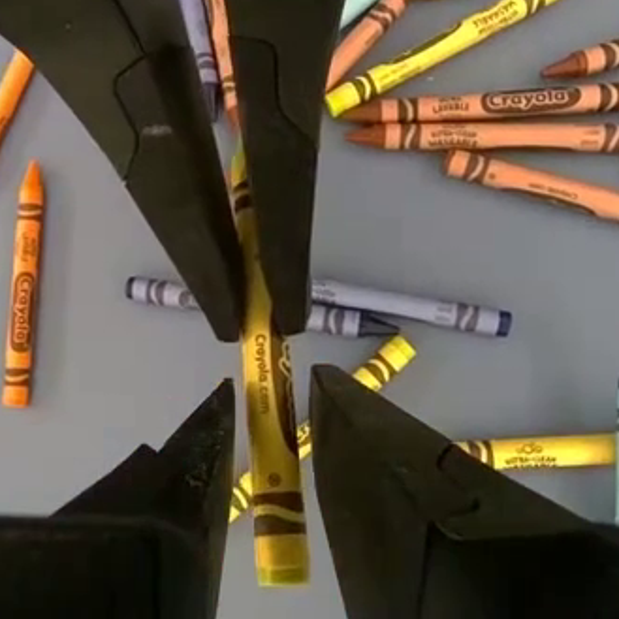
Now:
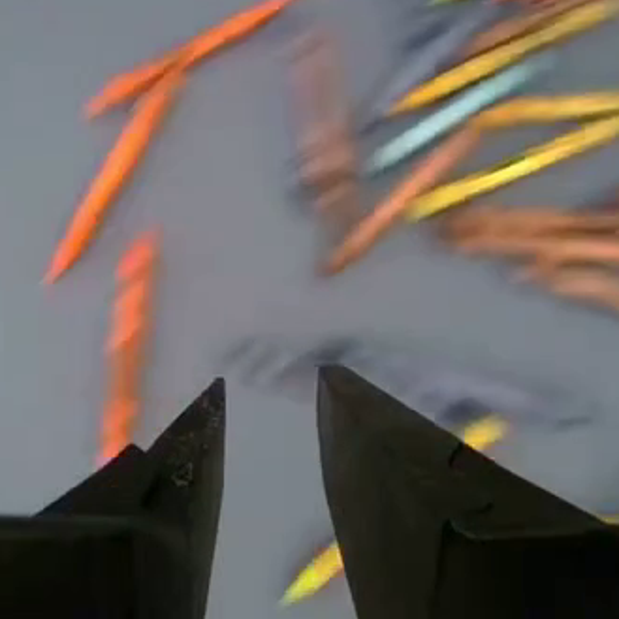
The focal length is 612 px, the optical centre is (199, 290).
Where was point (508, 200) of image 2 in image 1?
[434, 85]
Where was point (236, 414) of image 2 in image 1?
[141, 341]
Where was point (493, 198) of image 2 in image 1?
[417, 85]
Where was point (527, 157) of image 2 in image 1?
[453, 33]
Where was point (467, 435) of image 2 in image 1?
[384, 349]
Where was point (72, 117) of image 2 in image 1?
out of view
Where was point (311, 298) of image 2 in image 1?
hidden
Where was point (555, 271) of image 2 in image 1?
[483, 162]
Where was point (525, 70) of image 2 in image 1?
out of view
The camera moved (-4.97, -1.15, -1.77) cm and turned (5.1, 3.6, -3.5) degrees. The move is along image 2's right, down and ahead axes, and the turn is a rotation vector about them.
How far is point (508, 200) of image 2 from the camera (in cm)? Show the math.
Same point in image 1: (434, 85)
Lens distortion: small
With the camera's turn undone = (434, 85) rotated by (-5.1, -3.6, 3.5) degrees = (396, 160)
Shift in x = 396 − 508 = -112 px
Pixels from centre = 396 − 199 = 197 px
Depth = (focal length × move right − pixels from centre × move ahead) / shift = (612 × (-4.97) − 197 × (-1.77)) / (-112) = (-3041.64 − (-348.69)) / (-112) = -2692.95 / (-112) = 24.0 cm
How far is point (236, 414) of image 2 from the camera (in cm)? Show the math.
Same point in image 1: (141, 341)
Lens distortion: small
With the camera's turn undone = (141, 341) rotated by (-5.1, -3.6, 3.5) degrees = (96, 392)
Shift in x = 96 − 236 = -140 px
Pixels from centre = 96 − 199 = -103 px
Depth = (focal length × move right − pixels from centre × move ahead) / shift = (612 × (-4.97) − (-103) × (-1.77)) / (-140) = (-3041.64 − 182.31) / (-140) = -3223.95 / (-140) = 23.0 cm
